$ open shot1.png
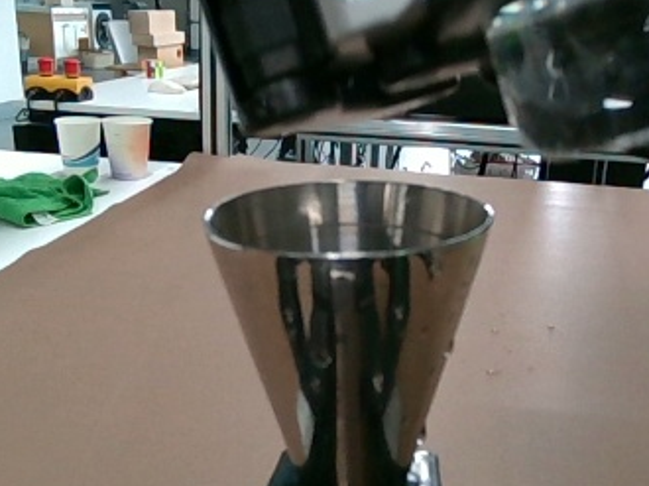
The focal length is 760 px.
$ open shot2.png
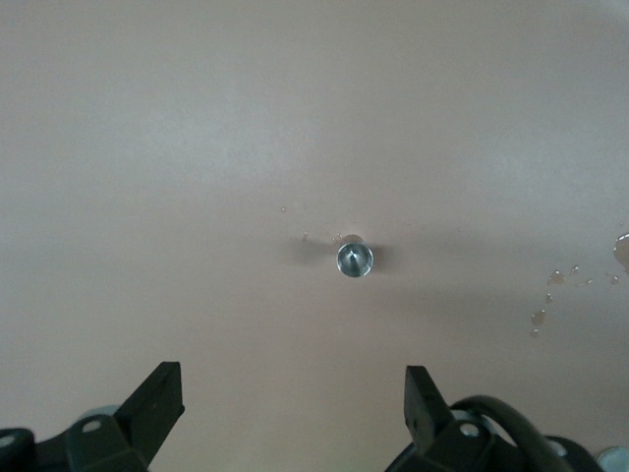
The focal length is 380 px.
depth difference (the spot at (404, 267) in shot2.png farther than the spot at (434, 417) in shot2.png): 19.7in
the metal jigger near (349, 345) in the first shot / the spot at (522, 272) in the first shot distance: 28.2in
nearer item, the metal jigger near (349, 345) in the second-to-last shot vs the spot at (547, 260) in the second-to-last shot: the metal jigger near (349, 345) in the second-to-last shot
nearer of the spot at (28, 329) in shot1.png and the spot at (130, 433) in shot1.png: the spot at (130, 433) in shot1.png
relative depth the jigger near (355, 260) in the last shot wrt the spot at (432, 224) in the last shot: -3.7in
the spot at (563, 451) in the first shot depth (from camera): 18.8in
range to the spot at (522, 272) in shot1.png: 31.5in
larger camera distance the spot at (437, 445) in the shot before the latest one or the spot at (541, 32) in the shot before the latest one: the spot at (437, 445) in the shot before the latest one
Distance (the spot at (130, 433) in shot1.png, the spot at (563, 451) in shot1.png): 10.8in
